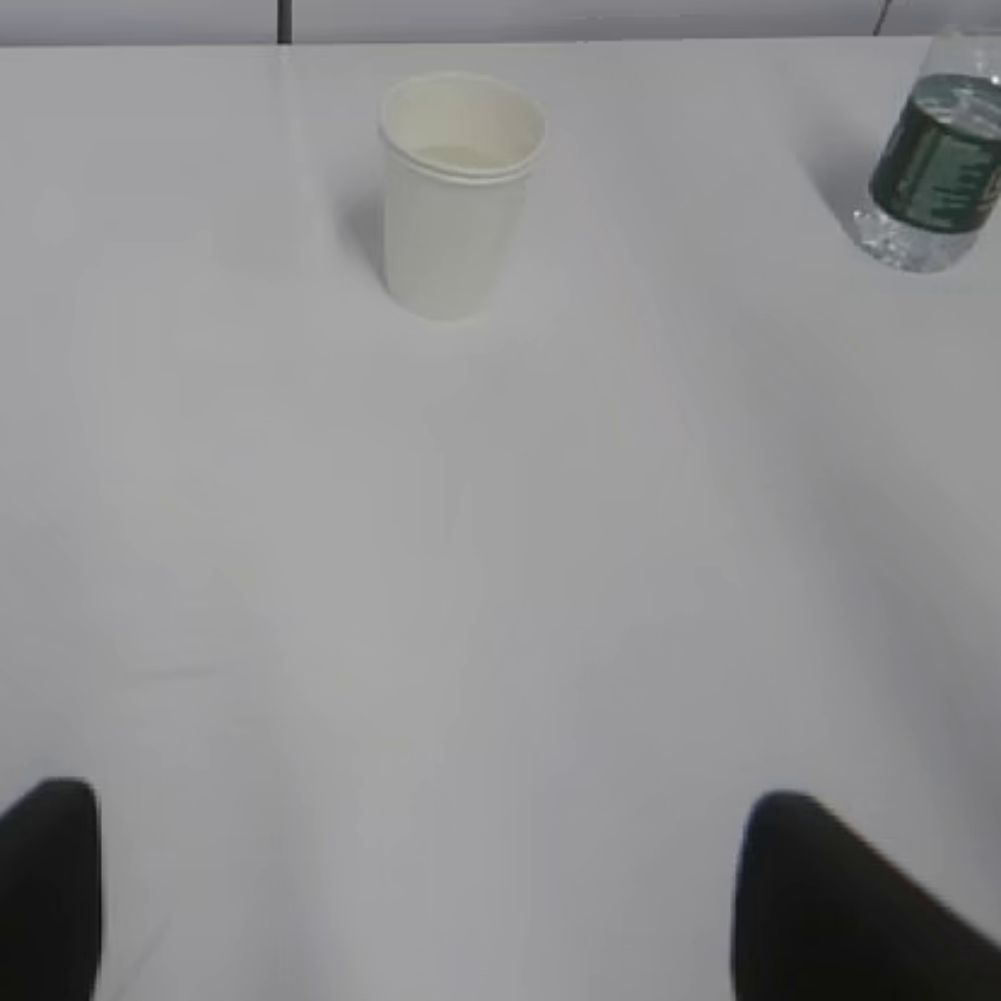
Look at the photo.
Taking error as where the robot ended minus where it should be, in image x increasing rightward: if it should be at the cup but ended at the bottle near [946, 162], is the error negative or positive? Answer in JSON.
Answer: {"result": "positive"}
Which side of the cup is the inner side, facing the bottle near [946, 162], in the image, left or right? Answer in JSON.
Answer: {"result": "right"}
